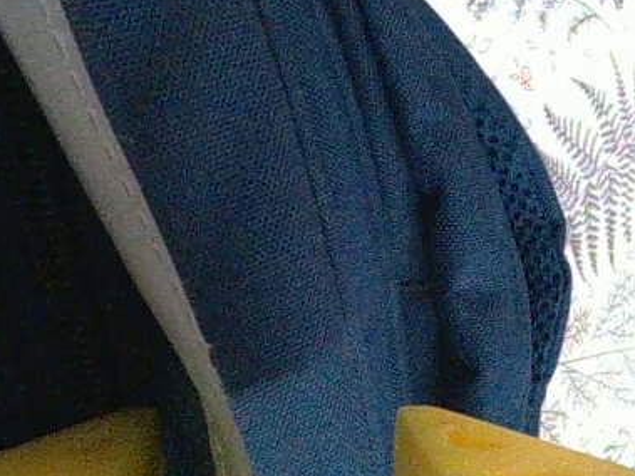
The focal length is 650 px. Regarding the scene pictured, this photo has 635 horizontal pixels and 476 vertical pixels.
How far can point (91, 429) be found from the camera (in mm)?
82

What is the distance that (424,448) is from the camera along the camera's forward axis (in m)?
0.081

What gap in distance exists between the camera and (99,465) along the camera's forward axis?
73mm

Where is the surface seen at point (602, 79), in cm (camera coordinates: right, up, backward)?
(14.3, 8.0, -33.4)

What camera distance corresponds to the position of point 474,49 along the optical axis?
262mm

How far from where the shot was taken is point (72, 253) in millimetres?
86

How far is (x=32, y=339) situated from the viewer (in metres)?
0.086

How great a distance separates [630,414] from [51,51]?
0.369 metres

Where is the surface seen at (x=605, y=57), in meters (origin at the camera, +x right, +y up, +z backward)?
(0.146, 0.092, -0.337)

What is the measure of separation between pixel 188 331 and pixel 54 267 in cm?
2.3

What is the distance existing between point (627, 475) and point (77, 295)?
0.069m

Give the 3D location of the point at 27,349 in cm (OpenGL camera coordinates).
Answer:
(-3.9, -1.5, -8.6)

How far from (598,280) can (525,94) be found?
0.107 meters

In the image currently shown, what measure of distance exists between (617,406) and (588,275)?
0.244ft

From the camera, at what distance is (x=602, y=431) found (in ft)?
1.114

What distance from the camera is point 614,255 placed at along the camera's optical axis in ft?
1.130

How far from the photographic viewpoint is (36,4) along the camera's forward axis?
6.3 centimetres
